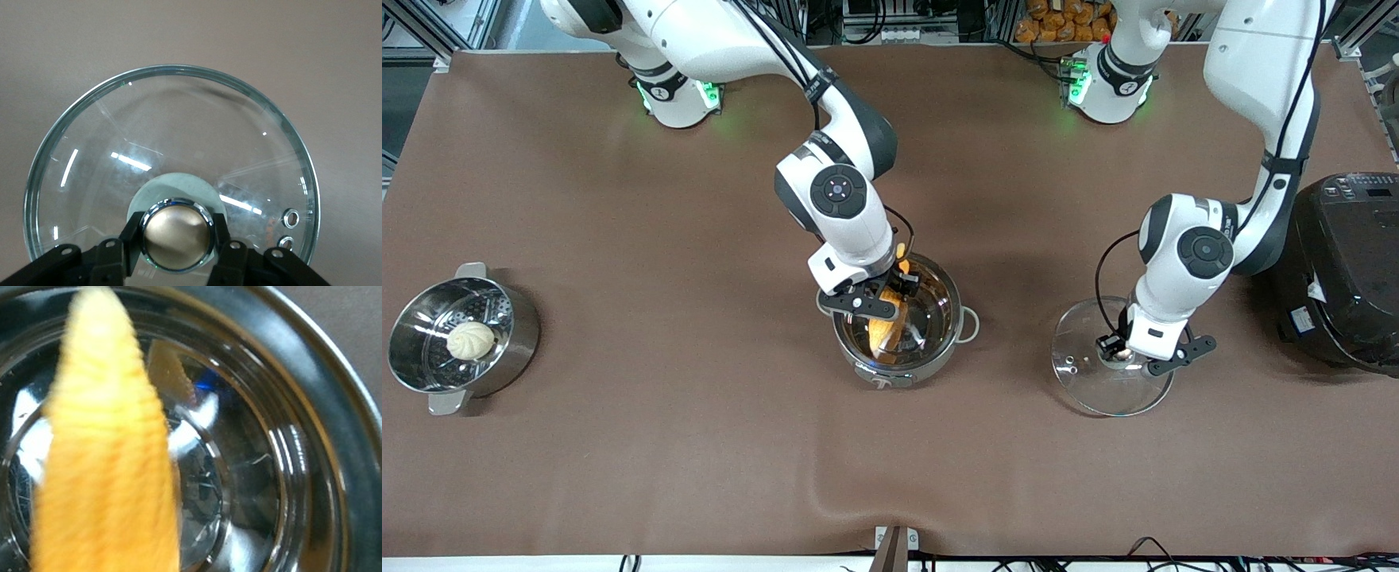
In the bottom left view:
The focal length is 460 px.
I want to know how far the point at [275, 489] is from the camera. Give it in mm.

approx. 231 mm

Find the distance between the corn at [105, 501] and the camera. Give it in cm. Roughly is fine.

approx. 16 cm

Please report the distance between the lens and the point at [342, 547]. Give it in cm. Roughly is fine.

approx. 18 cm

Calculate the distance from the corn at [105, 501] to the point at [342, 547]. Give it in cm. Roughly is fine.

approx. 9 cm

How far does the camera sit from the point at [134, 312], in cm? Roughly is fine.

approx. 20 cm

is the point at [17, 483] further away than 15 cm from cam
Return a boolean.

true

